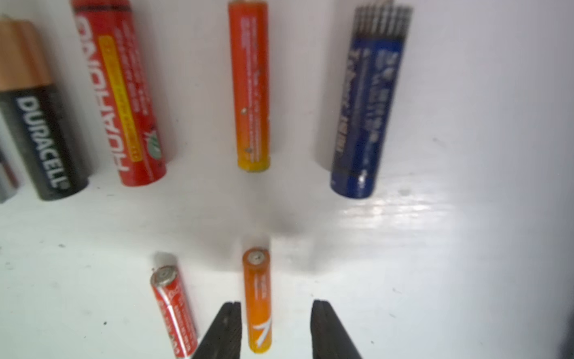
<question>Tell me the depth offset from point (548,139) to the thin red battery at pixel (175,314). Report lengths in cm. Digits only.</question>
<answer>2.6</answer>
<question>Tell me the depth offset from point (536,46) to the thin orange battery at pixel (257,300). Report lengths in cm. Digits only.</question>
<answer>3.1</answer>
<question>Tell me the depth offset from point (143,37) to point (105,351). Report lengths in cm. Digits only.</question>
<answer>5.9</answer>
